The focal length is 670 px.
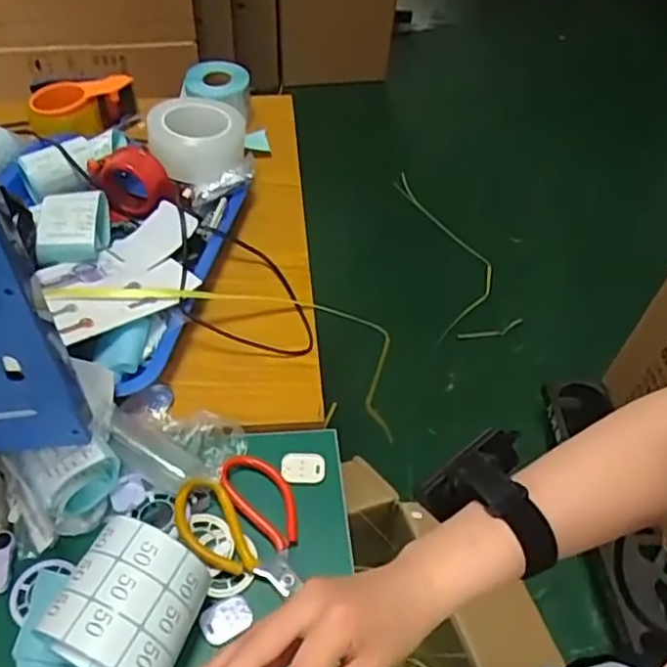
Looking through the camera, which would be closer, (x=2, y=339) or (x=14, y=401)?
(x=2, y=339)

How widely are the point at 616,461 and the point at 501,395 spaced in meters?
1.418

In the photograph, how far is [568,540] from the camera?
1.314 feet

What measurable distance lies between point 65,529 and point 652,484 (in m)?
0.454

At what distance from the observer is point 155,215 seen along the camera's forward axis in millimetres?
757

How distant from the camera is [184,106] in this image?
81.7 cm

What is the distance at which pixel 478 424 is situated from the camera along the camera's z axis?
1.769m

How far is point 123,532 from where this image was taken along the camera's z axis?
494 mm

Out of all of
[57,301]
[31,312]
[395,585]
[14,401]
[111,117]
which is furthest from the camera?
[111,117]

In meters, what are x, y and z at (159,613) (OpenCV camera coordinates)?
(-0.123, 0.199, 0.463)

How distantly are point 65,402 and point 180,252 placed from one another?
27.2cm

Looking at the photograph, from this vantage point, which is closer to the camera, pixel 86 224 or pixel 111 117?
pixel 86 224

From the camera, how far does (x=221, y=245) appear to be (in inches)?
30.08

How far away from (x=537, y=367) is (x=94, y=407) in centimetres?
142.4

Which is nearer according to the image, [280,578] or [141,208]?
[280,578]

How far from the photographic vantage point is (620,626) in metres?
1.238

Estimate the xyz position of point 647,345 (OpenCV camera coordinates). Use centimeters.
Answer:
(57.3, 2.3, 123.9)

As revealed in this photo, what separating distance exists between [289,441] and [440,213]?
143.9 centimetres

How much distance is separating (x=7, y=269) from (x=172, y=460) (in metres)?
0.244

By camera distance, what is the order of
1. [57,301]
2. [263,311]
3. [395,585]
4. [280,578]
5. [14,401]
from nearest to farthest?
[395,585]
[14,401]
[280,578]
[57,301]
[263,311]

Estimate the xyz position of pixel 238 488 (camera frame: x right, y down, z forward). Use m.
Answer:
(-0.088, 0.142, 0.603)

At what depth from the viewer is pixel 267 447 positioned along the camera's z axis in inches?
24.84

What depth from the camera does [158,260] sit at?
71.5cm
